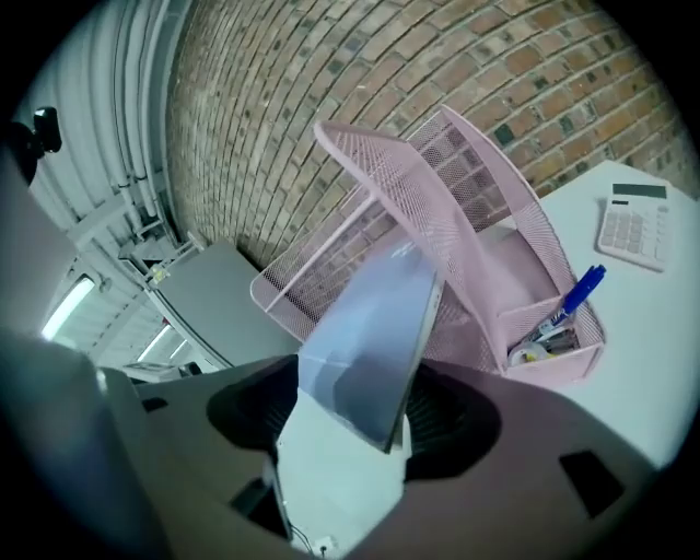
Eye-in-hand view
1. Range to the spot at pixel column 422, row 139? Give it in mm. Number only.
302
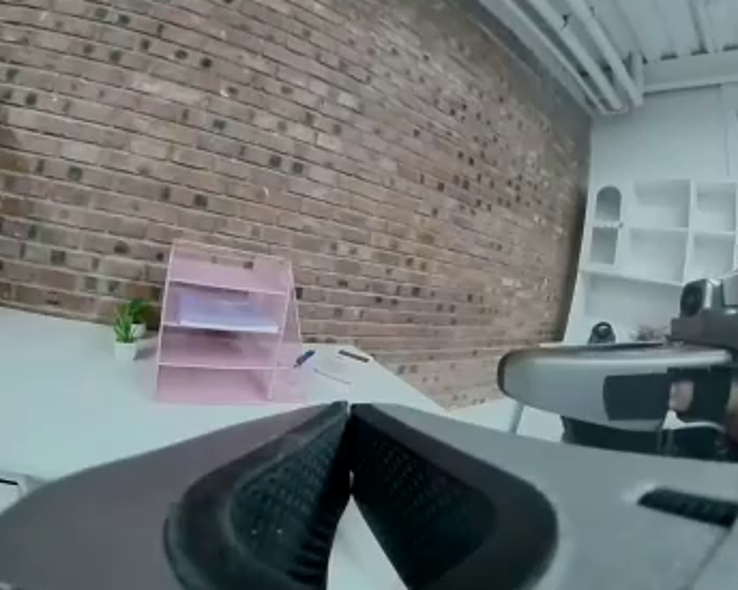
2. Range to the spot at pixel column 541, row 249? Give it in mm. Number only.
1915
